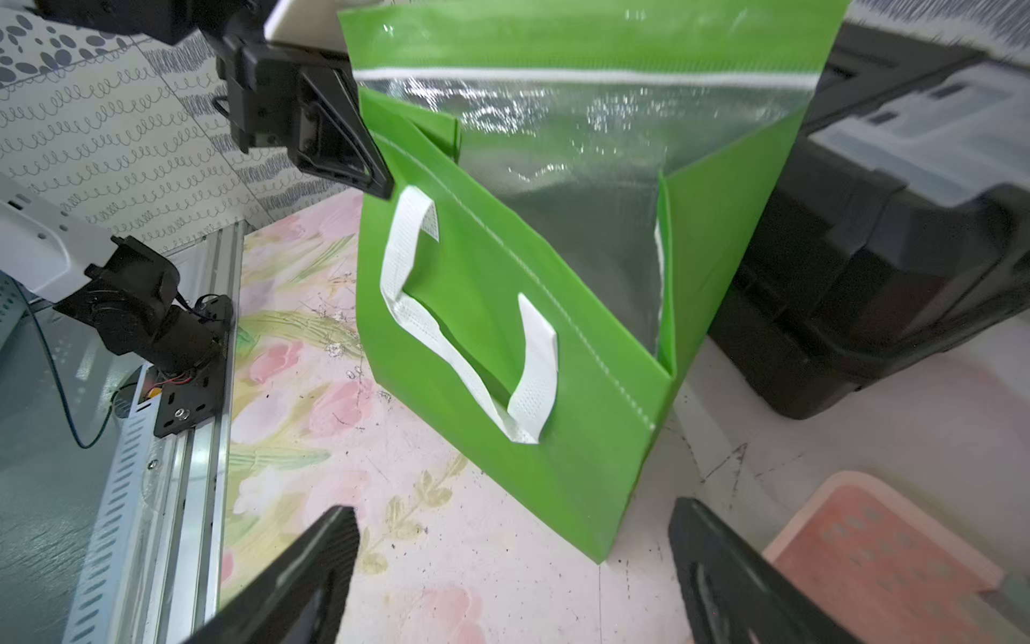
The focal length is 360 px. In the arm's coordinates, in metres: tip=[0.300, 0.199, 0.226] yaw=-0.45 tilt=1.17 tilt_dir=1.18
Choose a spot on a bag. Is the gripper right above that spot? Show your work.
Bag: pixel (585, 132)
Going straight down, the gripper lands at: (552, 596)
Gap right in the image ≈ 0.036 m
Gap up in the image ≈ 0.141 m
Image right, in the arm's axes = (cos(yaw), sin(yaw)) = (cos(-0.45), sin(-0.45)) = (0.900, -0.435)
Image up, in the arm's axes = (-sin(yaw), cos(yaw)) = (0.435, 0.900)
Move = gap right × image right + gap up × image up = 0.036 × (0.900, -0.435) + 0.141 × (0.435, 0.900) = (0.094, 0.111) m
New position = tip + move = (0.300, 0.199) + (0.094, 0.111) = (0.394, 0.310) m
Distance to move = √(0.094² + 0.111²) = 0.145 m
Lined up (within 0.02 m)? 0.145 ≥ 0.02, so no
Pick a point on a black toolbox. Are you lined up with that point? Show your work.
Black toolbox: pixel (874, 276)
Going straight down, the gripper lands at: (552, 596)
Gap right in the image ≈ 0.181 m
Gap up in the image ≈ 0.113 m
Image right, in the arm's axes = (cos(yaw), sin(yaw)) = (cos(-0.45), sin(-0.45)) = (0.900, -0.435)
Image up, in the arm's axes = (-sin(yaw), cos(yaw)) = (0.435, 0.900)
Move = gap right × image right + gap up × image up = 0.181 × (0.900, -0.435) + 0.113 × (0.435, 0.900) = (0.212, 0.023) m
New position = tip + move = (0.300, 0.199) + (0.212, 0.023) = (0.512, 0.222) m
Distance to move = √(0.212² + 0.023²) = 0.213 m
Lined up (within 0.02 m)? 0.213 ≥ 0.02, so no
